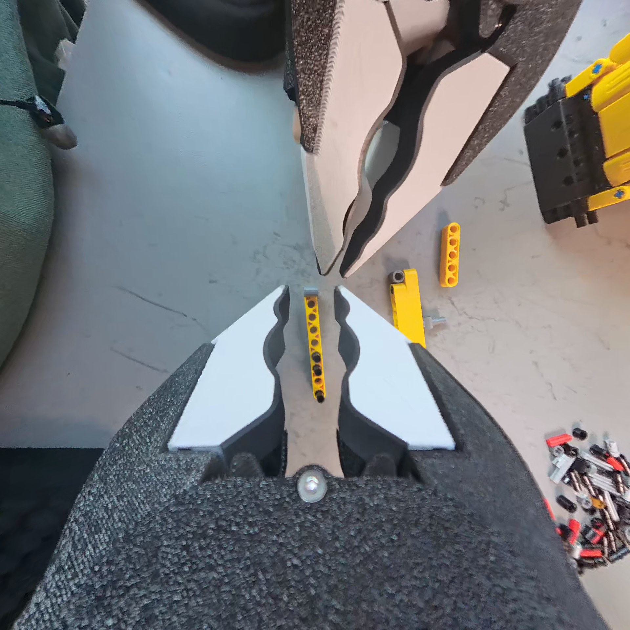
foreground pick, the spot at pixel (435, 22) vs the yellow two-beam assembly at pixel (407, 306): The spot at pixel (435, 22)
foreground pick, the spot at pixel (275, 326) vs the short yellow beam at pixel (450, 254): The spot at pixel (275, 326)
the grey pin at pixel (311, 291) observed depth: 16.1 centimeters
